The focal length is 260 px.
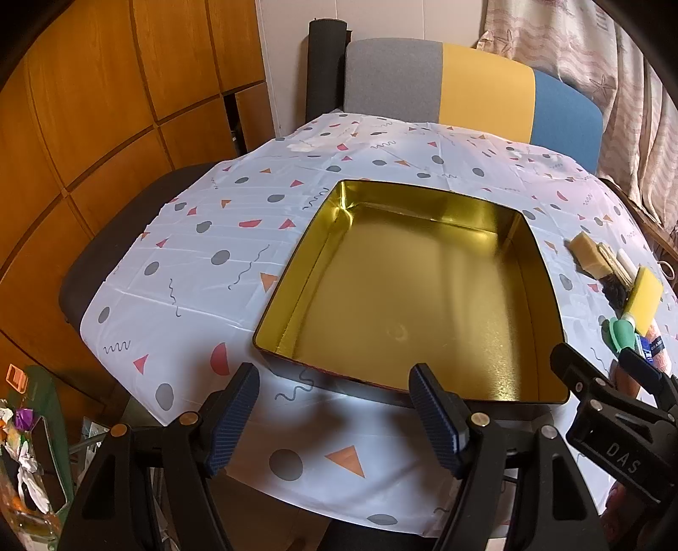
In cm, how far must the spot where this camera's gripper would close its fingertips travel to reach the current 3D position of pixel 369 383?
5.5

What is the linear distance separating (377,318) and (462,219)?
21.4cm

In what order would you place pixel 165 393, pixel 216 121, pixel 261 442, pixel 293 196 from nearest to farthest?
pixel 261 442, pixel 165 393, pixel 293 196, pixel 216 121

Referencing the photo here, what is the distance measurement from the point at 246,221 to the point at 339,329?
25.2 cm

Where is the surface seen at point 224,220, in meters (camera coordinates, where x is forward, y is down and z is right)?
(0.405, -0.128, -0.185)

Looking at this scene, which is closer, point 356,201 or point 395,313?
point 395,313

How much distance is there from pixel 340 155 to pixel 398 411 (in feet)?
1.71

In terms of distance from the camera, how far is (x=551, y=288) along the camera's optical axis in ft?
0.67

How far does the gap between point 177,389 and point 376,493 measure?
0.718ft

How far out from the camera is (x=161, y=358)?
9.89 inches

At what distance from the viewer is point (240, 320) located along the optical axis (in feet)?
0.91

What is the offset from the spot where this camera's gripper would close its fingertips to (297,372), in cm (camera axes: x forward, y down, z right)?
(7.4, 2.8, -2.9)

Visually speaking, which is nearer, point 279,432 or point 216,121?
point 279,432

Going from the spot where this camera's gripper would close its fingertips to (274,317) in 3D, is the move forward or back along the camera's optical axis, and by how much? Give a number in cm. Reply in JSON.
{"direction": "forward", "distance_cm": 10.1}

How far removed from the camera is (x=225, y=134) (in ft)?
3.05

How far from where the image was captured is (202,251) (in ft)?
1.19

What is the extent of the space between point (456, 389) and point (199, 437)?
21.6 centimetres

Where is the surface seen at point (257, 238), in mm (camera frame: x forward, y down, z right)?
(365, -84, -112)

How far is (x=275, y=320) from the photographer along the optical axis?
0.23m

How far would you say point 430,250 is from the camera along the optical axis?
0.32 meters

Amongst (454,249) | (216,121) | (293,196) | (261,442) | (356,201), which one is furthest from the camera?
(216,121)

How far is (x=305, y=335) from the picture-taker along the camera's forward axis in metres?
0.26

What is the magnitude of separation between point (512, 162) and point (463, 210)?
1.630 ft

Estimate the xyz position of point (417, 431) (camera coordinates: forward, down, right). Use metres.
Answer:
(0.192, 0.115, 0.071)

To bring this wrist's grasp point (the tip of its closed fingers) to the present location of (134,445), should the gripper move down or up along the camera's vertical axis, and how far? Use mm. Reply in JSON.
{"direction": "down", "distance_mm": 17}

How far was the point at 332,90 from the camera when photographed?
34.24 inches

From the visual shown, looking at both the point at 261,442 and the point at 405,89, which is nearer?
the point at 261,442
